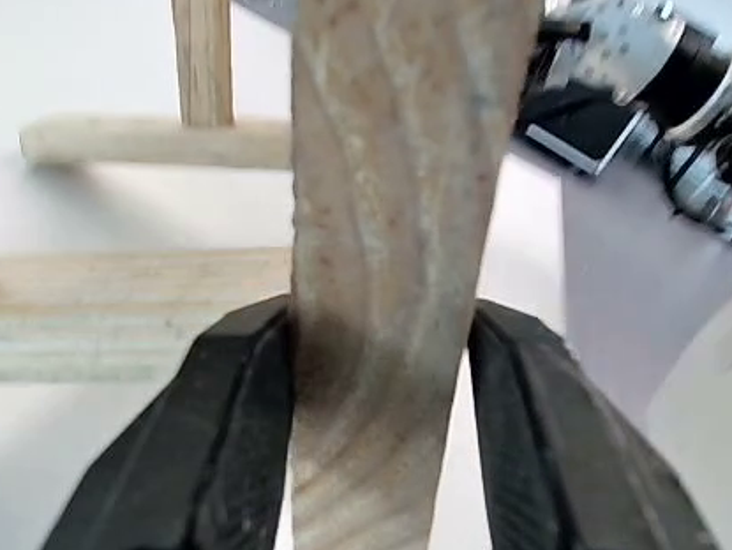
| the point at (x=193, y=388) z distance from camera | 68 mm |
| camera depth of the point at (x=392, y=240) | 78 mm |
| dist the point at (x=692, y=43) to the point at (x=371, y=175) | 387 mm |
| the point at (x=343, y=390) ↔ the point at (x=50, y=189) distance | 256 mm |
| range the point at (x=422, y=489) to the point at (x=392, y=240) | 50 mm |
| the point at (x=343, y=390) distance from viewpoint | 91 mm |
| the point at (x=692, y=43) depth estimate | 358 mm |
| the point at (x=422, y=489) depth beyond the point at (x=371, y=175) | 26 mm |
